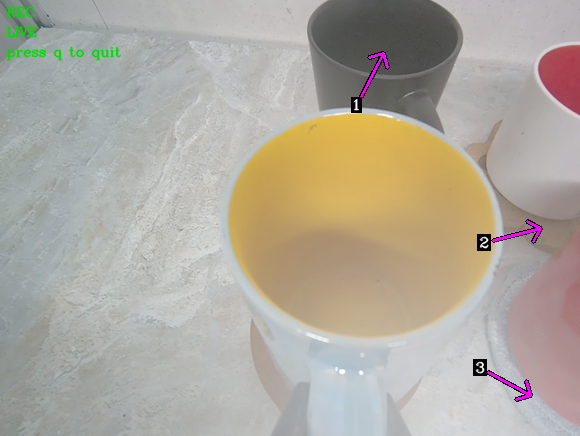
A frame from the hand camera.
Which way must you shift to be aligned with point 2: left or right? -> right
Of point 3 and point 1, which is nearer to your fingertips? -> point 3
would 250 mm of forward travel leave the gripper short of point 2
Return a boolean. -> False
